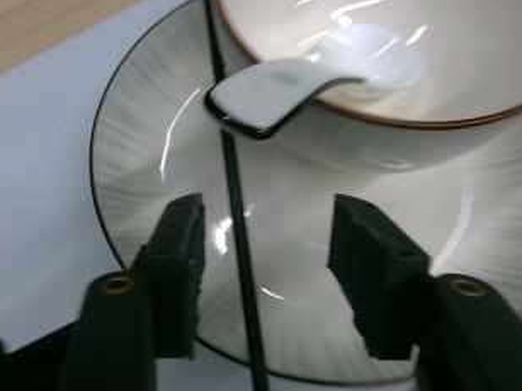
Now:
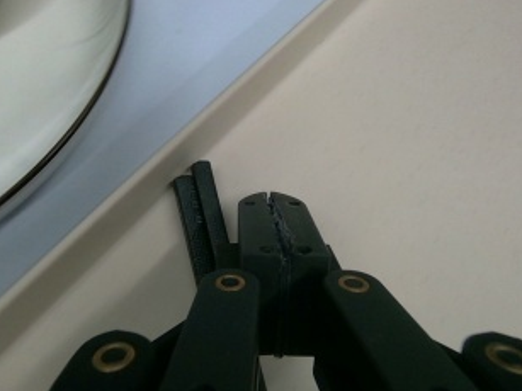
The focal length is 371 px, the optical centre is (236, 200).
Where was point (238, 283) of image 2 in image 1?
on the gripper
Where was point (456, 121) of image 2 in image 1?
out of view
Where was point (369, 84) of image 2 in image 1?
out of view
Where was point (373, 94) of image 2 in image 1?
out of view
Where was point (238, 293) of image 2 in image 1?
on the gripper
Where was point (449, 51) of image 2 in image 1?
out of view
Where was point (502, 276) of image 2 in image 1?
out of view
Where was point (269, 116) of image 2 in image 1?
out of view
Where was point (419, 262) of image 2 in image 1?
out of view
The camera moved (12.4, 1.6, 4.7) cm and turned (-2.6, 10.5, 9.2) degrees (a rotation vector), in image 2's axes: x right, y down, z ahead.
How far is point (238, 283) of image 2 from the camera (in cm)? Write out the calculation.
In image 1: it moves with the camera, so can't triangulate
Depth ≈ 6.9 cm
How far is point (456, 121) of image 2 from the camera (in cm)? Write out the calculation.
In image 1: out of view, so can't triangulate
Depth ≈ 14.1 cm
